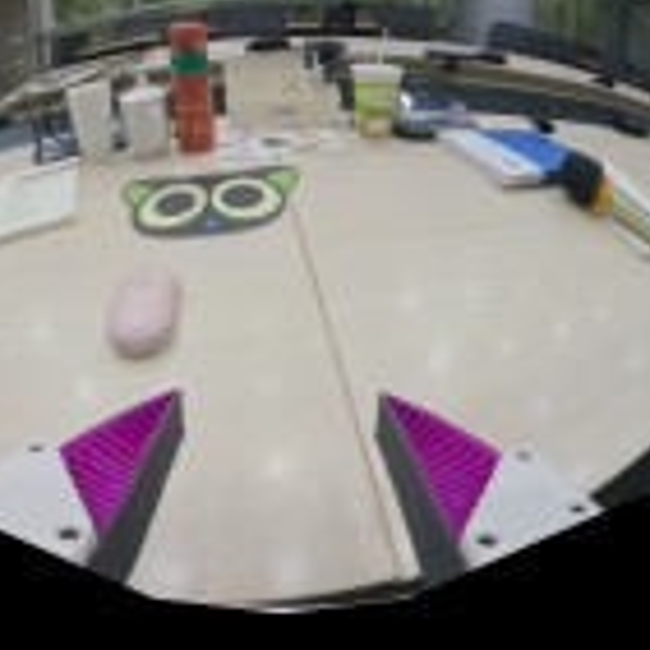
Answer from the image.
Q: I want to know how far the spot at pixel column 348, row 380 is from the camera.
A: 302 millimetres
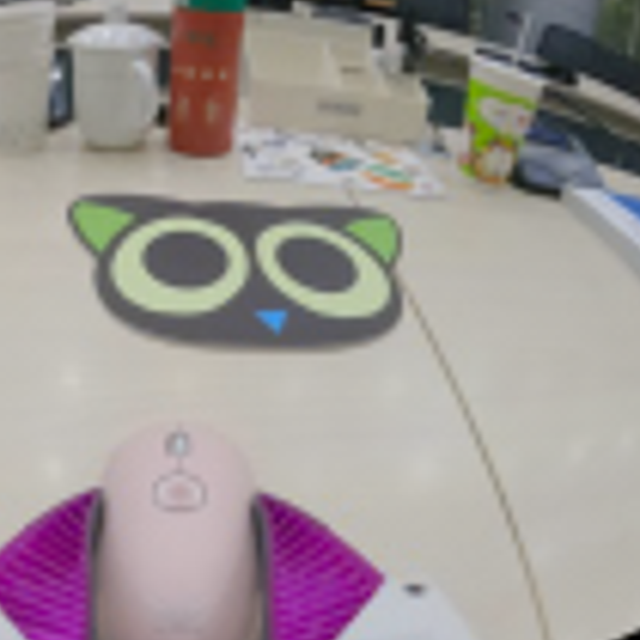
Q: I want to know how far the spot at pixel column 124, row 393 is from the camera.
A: 240 millimetres
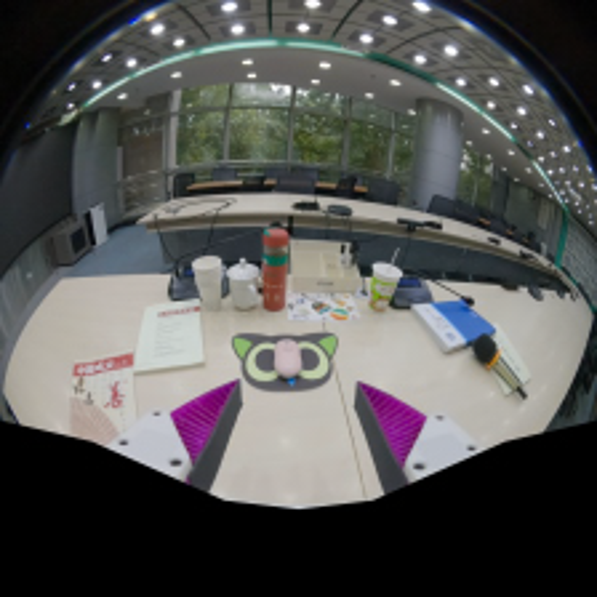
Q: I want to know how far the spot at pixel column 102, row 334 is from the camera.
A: 481 millimetres
